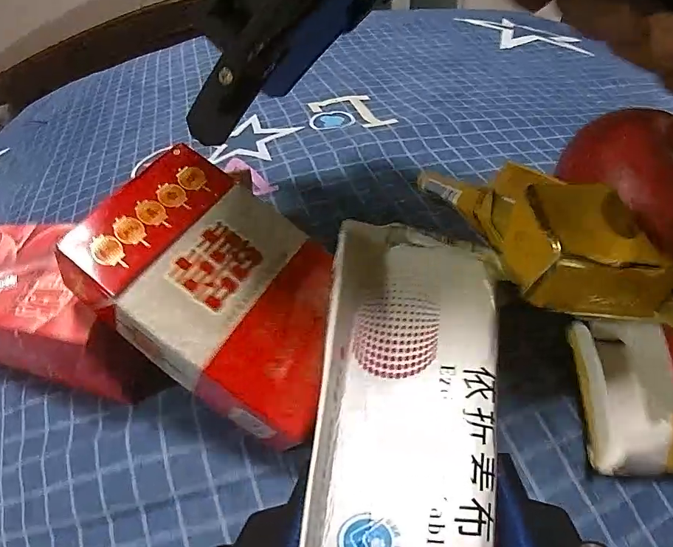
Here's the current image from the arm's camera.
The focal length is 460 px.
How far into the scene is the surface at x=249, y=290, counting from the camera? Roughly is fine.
about 0.12 m
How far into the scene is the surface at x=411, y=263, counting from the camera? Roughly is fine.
about 0.13 m
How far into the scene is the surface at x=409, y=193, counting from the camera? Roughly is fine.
about 0.20 m
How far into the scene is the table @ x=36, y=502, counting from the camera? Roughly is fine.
about 0.11 m
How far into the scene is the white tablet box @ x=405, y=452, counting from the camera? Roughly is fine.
about 0.09 m
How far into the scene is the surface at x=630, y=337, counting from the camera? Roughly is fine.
about 0.11 m
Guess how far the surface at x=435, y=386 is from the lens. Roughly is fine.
about 0.10 m
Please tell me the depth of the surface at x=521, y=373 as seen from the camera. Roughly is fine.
about 0.13 m
